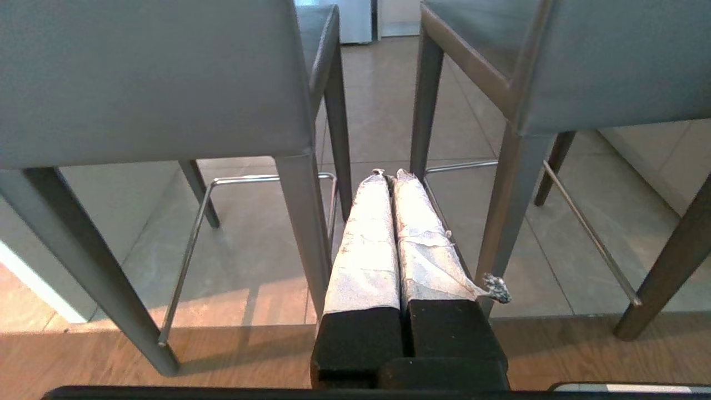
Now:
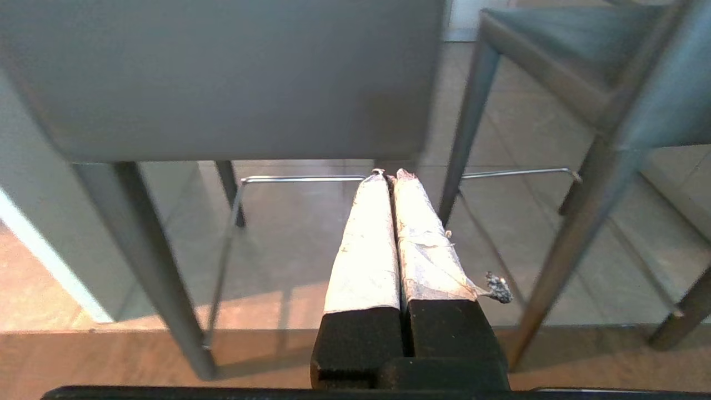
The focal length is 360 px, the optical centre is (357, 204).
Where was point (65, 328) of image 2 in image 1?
[41, 329]
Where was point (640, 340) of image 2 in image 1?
[606, 331]
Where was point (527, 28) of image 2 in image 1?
[457, 17]
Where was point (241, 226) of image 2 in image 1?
[215, 227]
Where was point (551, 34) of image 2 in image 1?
[477, 21]
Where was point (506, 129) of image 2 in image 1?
[488, 120]
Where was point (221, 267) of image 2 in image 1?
[183, 267]
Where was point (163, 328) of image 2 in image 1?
hidden
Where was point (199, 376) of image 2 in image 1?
[159, 372]
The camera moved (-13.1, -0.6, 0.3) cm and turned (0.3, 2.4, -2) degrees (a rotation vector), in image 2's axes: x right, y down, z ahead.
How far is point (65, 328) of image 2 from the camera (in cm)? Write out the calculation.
Match in image 1: (41, 329)
Lens distortion: small
With the camera's turn undone = (41, 329) rotated by (-0.3, -2.4, 2) degrees = (8, 324)
Disparity in x = 8 - 65 = -57 px
Pixels from centre = 8 - 357 = -349 px
Depth = (focal length * move right - pixels from centre * move ahead) / disparity = (360 * (-13.1) - (-349) * 0.3) / (-57) = (-4716 - (-104.7)) / (-57) = -4611.3 / (-57) = 80.9 cm
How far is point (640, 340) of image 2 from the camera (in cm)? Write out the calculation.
Match in image 1: (606, 331)
Lens distortion: small
With the camera's turn undone = (606, 331) rotated by (-0.3, -2.4, 2) degrees = (580, 338)
Disparity in x = 580 - 640 = -60 px
Pixels from centre = 580 - 357 = 223 px
Depth = (focal length * move right - pixels from centre * move ahead) / disparity = (360 * (-13.1) - 223 * 0.3) / (-60) = (-4716 - 66.9) / (-60) = -4782.9 / (-60) = 79.7 cm
